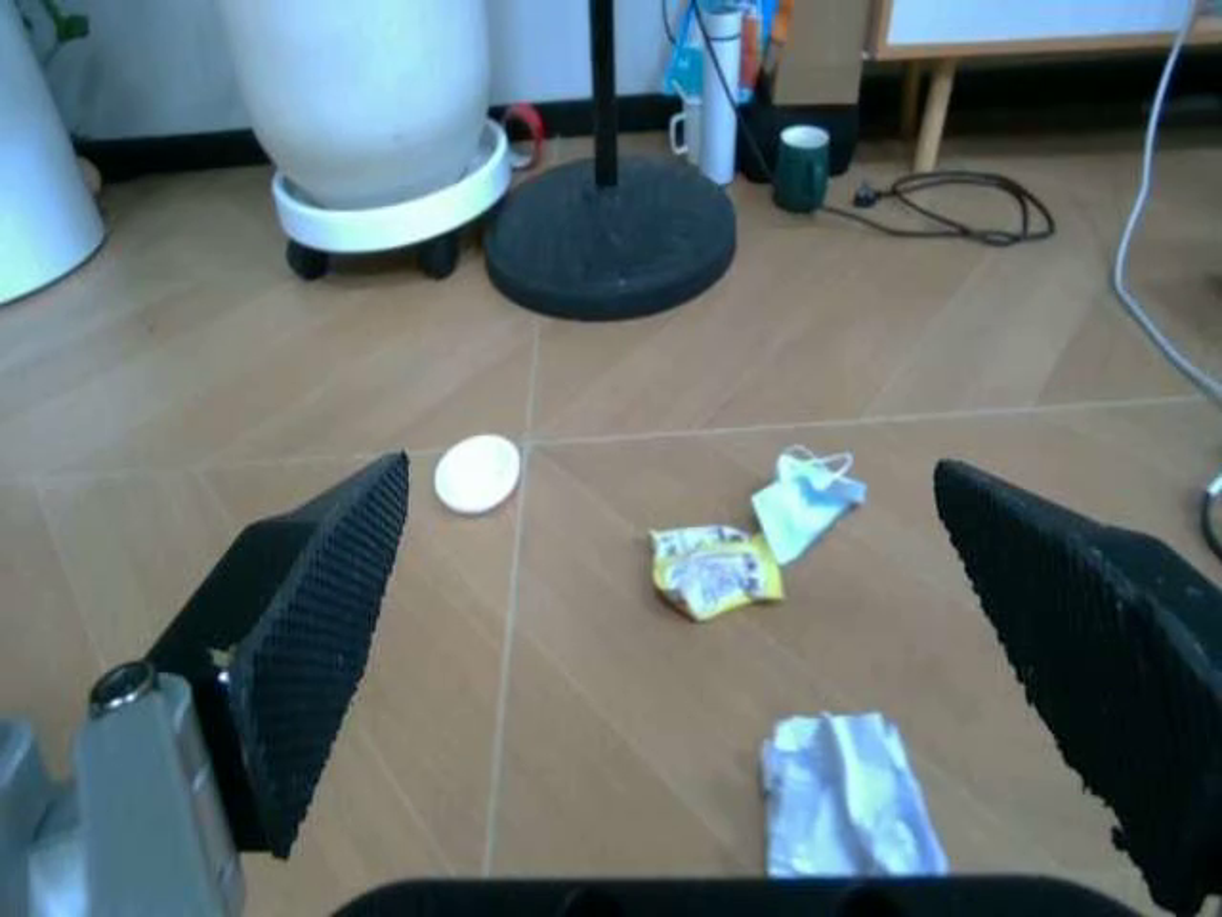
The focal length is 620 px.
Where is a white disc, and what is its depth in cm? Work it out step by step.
Pixel: (478, 470)
Edge pixels: (434, 474), (520, 474)
Size in the image = 520 − 434 = 86 px
Physical size ≈ 9.7 cm
Distance from the camera = focal length × physical size ÷ size in the image = 620 × 9.7 ÷ 86 = 69.9 cm
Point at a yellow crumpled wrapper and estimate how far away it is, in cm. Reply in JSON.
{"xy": [716, 572], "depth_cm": 57.1}
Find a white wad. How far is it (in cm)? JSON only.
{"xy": [850, 795], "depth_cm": 37.0}
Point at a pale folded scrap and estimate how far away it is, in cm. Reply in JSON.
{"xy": [810, 503], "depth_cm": 60.0}
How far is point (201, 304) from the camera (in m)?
0.993
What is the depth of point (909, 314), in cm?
85.3
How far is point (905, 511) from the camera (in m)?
0.630
